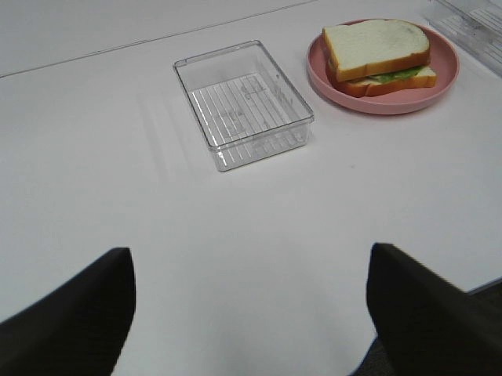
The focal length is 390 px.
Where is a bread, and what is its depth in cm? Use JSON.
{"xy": [370, 47], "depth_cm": 53.8}
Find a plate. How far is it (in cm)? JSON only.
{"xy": [405, 101], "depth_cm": 52.9}
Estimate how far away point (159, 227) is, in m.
0.43
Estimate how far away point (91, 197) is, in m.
0.46
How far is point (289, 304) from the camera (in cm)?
36.1
